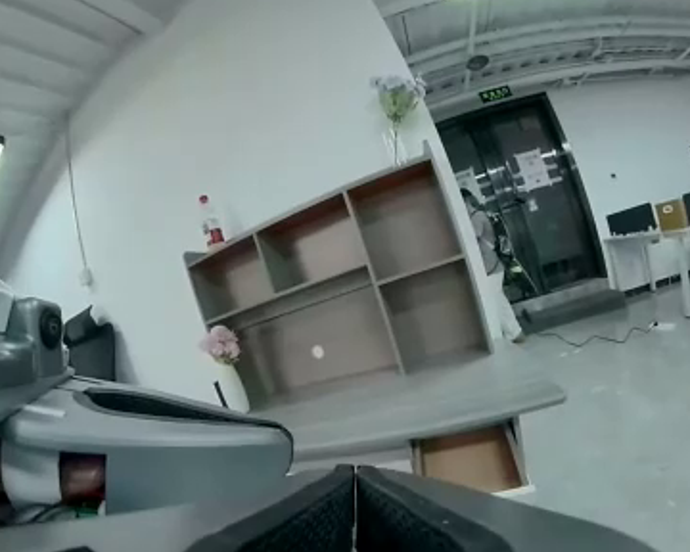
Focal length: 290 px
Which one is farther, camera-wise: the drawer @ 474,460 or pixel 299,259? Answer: pixel 299,259
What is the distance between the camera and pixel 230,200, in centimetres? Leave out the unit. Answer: 108.4
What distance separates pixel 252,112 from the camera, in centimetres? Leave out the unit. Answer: 104.9
